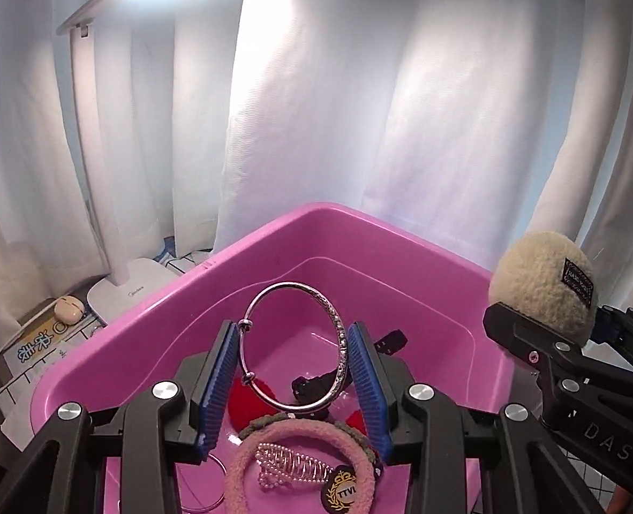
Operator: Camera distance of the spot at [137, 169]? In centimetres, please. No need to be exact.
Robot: 43
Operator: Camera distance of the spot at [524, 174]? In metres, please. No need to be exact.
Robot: 0.24
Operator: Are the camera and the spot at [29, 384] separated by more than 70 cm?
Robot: no
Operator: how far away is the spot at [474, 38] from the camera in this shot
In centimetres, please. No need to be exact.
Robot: 20
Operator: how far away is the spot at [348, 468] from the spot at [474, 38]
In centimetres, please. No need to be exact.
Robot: 41
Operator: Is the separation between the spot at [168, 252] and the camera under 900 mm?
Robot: yes
